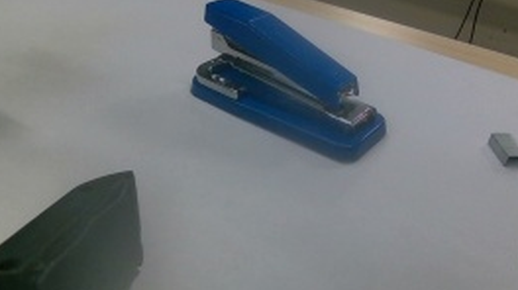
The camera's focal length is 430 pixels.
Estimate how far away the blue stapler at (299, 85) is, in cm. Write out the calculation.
Physical span ≈ 12.7 cm
Opposite edges: (212, 46), (382, 122)
Span in pixels = √((382 - 212)² + (122 - 46)²) = 186 px
Distance from the camera = focal length · physical span / span in pixels = 430 · 12.7 / 186 = 29.4 cm
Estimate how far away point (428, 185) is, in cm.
23.3
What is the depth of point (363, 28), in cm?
47.6
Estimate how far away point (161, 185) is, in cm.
22.3
